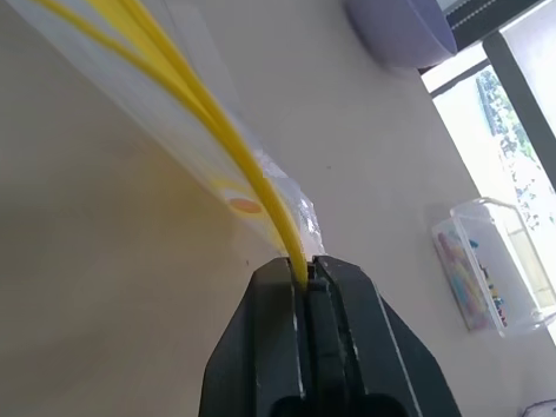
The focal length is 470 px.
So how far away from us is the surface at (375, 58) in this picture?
Its depth is about 0.457m.
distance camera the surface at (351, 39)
0.432m from the camera.
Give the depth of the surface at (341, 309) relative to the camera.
Around 0.072m.
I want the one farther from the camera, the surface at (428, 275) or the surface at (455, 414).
I think the surface at (428, 275).
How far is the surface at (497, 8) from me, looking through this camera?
The depth is 0.693m.
